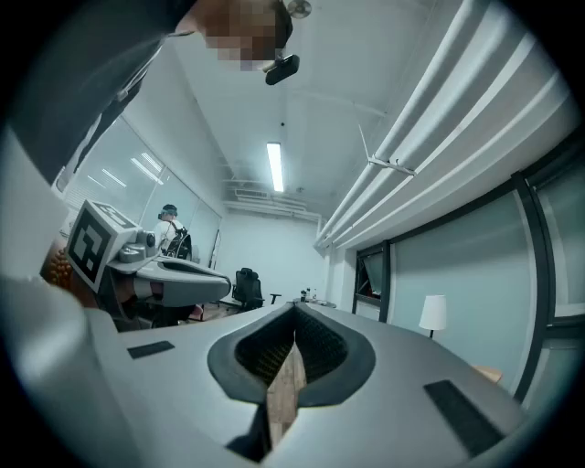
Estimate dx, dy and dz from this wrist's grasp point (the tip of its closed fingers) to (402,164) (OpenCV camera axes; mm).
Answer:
(817, -571, 693)

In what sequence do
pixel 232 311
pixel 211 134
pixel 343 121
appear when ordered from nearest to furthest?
1. pixel 343 121
2. pixel 211 134
3. pixel 232 311

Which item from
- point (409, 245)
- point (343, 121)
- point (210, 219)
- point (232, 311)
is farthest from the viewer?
point (210, 219)

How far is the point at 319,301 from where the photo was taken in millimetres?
2506

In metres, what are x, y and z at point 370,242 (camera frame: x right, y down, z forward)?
(1.227, 0.127, 2.021)

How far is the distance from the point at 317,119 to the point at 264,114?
87.8 centimetres

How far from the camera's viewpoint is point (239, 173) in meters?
3.379

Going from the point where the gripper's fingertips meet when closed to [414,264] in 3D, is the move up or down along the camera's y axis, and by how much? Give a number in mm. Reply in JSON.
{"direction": "down", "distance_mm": 288}

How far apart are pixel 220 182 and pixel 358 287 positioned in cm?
427.7

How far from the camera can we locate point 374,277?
7.750ft

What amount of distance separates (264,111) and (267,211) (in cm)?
243.9

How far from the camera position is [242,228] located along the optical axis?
157.31 inches

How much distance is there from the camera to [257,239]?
12.799 ft

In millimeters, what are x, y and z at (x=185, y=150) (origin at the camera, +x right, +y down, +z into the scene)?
(-2053, -1602, 1970)

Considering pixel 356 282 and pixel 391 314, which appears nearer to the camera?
pixel 391 314

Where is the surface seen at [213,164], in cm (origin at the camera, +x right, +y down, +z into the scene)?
(-199.0, -176.1, 293.2)

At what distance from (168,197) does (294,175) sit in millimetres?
2644

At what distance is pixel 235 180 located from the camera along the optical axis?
10.276 feet

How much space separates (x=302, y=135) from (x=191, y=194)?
2465 millimetres

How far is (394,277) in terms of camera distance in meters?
1.562

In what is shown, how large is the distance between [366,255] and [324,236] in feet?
3.024

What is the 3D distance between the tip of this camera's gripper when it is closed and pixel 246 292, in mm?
2684

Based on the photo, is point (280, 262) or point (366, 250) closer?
point (366, 250)

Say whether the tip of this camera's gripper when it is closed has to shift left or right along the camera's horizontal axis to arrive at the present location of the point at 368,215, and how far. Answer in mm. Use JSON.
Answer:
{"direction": "right", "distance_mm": 1003}

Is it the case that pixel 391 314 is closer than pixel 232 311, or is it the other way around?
pixel 391 314

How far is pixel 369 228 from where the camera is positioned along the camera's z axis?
186.8 centimetres

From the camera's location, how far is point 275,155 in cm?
202.3
